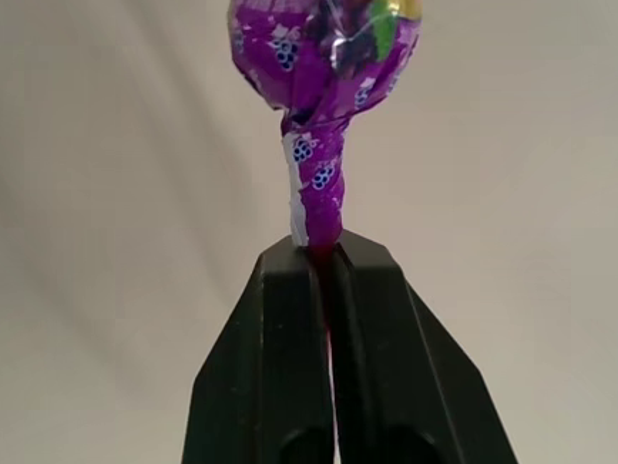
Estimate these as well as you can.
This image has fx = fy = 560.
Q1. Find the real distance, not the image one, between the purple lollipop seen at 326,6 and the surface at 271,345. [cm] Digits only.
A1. 4.3

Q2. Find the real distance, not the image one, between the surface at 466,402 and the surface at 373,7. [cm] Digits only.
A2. 4.9

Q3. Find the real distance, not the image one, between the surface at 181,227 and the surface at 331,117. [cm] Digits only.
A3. 7.2

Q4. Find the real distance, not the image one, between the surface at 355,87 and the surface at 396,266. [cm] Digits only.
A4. 2.5

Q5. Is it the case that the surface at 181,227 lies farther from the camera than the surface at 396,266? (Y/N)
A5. Y

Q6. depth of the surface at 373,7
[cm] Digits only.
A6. 7.0

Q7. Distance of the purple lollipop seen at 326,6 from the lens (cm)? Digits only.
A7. 6.9

